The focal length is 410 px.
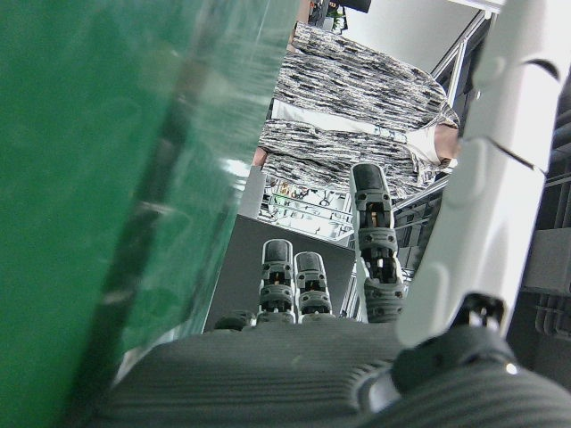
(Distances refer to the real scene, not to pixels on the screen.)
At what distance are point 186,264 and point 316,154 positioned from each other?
1191 mm

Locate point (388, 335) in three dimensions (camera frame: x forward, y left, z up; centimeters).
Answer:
(9.8, -2.4, -2.8)

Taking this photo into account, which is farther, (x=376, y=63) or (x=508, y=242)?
(x=376, y=63)

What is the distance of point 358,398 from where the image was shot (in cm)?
7.7

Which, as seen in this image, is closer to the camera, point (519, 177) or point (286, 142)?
point (519, 177)

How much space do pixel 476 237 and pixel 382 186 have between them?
12.7cm

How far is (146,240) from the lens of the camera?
0.115 metres

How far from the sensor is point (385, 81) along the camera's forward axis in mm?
1326

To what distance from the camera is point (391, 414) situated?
71 millimetres

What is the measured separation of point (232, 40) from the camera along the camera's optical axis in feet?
0.455

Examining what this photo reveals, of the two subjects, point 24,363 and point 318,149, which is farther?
point 318,149

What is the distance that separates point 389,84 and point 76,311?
1371 mm

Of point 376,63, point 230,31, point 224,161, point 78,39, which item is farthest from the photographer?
point 376,63

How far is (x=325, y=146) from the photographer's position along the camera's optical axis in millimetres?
1335

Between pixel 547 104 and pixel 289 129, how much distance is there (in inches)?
49.80

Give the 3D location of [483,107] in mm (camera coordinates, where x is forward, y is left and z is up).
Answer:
(85, -41, 23)

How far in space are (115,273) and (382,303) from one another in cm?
11.6

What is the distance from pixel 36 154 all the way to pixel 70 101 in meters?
0.010

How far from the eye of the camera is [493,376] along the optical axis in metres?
0.068

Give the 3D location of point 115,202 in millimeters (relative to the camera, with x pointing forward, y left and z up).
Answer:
(89, 37, 3)

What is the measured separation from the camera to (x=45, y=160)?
63 mm

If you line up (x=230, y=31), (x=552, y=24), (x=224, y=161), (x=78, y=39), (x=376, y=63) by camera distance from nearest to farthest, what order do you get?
1. (x=78, y=39)
2. (x=552, y=24)
3. (x=230, y=31)
4. (x=224, y=161)
5. (x=376, y=63)

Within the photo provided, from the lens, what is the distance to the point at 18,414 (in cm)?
7.6
